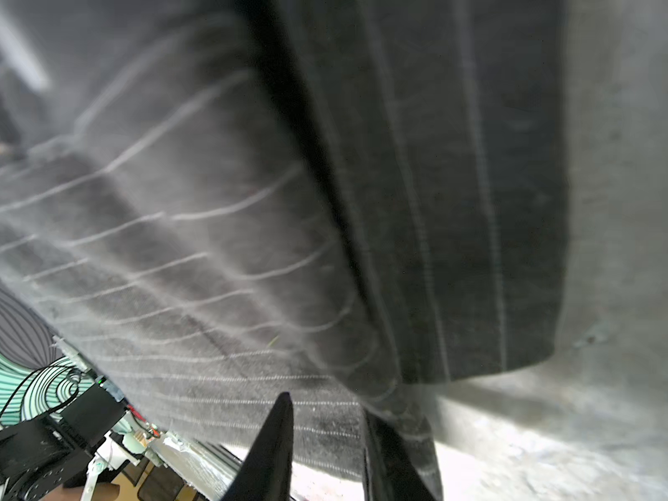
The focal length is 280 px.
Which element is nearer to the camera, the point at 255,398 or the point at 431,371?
the point at 431,371

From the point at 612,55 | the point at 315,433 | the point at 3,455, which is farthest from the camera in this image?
the point at 3,455

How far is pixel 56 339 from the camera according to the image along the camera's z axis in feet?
1.77

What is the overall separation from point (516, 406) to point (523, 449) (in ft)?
0.06

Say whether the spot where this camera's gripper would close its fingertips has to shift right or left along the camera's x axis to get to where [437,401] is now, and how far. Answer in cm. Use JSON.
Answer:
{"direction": "right", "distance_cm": 3.8}

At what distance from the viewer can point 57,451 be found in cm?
33.6

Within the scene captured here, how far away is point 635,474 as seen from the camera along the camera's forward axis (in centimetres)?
7.2

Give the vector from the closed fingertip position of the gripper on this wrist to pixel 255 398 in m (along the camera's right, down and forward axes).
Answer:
(-0.031, 0.014, 0.034)

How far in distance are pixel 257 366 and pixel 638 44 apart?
12.6 centimetres

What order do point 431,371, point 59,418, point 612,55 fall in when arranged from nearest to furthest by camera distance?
point 612,55, point 431,371, point 59,418

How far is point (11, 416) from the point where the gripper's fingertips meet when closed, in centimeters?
82.2

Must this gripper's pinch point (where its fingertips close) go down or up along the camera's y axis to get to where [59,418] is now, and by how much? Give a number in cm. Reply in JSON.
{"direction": "down", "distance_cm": 15.8}

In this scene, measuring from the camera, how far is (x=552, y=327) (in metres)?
0.06

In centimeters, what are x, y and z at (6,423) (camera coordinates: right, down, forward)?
(-64.9, 32.1, 53.6)

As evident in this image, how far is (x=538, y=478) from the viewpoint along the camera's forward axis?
3.50 inches

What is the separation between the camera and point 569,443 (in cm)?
7.6

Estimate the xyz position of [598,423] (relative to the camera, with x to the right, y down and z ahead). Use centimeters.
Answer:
(6.2, 3.8, 6.9)

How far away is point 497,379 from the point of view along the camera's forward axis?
3.03 inches

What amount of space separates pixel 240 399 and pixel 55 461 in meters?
0.41

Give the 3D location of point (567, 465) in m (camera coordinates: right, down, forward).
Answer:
(0.064, 0.056, 0.081)

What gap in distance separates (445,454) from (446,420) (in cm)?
2.1

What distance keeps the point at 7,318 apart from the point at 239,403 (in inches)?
26.28

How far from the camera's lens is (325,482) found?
18.3cm

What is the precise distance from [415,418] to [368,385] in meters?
0.02

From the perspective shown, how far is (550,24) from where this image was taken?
40mm

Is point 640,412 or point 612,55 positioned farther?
point 640,412

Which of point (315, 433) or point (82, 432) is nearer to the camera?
point (315, 433)
